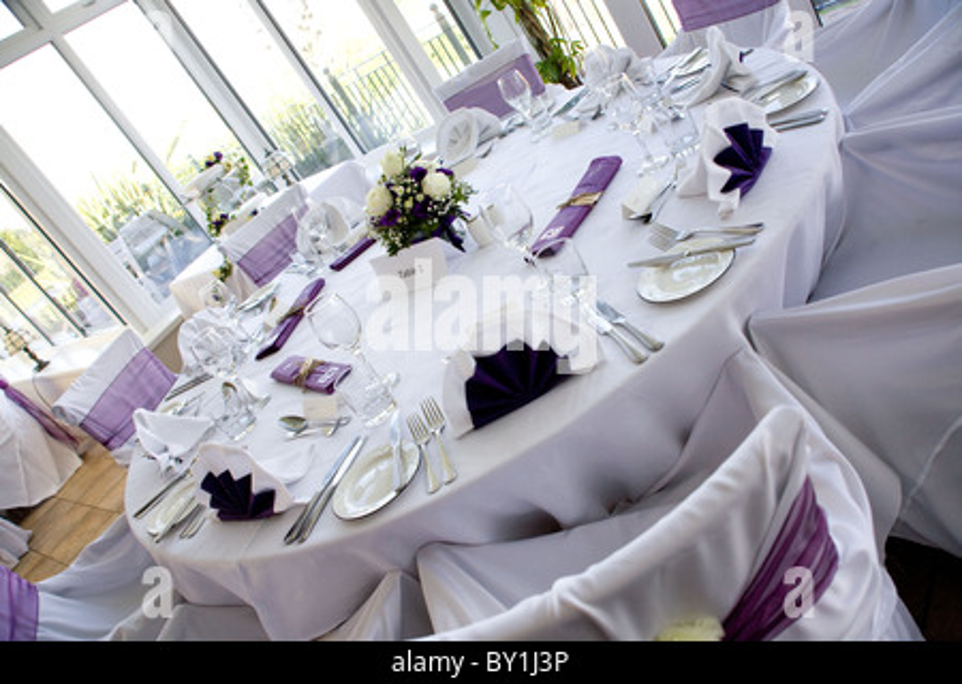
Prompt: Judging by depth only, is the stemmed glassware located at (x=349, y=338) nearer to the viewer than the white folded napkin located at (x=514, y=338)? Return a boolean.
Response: false

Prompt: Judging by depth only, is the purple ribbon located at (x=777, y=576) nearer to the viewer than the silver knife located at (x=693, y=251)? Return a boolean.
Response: true

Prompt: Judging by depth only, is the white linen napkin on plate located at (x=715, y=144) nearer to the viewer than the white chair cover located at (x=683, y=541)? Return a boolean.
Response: false

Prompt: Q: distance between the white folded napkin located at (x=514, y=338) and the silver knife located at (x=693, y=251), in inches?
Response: Just about 12.5 in.

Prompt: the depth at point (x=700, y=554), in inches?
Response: Roughly 26.7 in from the viewpoint.

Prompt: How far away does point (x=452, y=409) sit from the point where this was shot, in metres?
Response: Maybe 1.041 m.

